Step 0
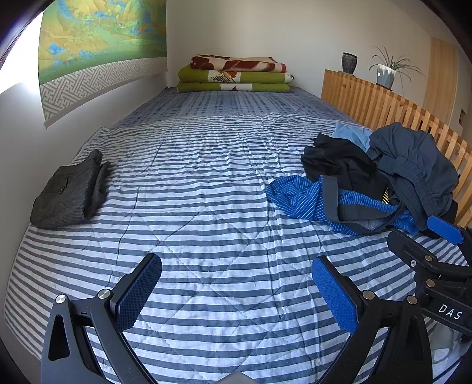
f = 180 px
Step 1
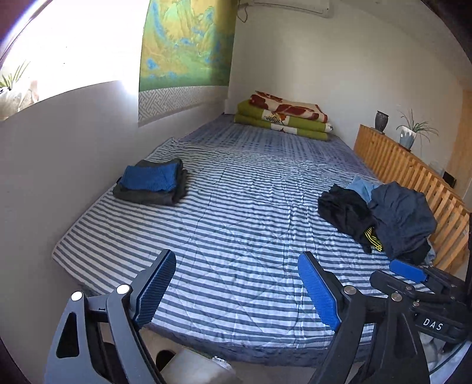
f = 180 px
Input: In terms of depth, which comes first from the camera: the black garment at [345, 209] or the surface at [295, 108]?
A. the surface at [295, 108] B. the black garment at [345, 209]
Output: B.
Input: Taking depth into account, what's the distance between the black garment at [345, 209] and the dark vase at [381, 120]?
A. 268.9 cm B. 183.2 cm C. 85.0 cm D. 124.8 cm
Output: D.
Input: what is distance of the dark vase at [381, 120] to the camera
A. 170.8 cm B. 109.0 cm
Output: B.
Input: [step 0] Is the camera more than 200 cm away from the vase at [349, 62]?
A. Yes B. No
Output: B.
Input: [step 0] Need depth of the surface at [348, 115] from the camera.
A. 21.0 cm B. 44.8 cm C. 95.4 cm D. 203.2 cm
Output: C.
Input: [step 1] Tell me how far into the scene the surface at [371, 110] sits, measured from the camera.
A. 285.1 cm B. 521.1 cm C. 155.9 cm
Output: C.
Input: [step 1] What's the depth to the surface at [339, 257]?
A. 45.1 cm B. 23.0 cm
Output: A.
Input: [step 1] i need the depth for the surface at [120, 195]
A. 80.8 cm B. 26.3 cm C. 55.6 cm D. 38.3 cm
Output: C.
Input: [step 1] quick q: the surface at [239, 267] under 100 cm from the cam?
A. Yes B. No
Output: A.
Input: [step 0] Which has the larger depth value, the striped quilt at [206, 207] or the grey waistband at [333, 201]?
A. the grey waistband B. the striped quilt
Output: B.
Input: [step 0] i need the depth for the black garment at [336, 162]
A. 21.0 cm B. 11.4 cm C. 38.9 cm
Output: C.
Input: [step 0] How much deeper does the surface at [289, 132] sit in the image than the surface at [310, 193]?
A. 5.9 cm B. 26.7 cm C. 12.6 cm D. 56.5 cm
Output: B.
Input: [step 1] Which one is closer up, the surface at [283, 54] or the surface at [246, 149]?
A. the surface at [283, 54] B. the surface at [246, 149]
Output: B.
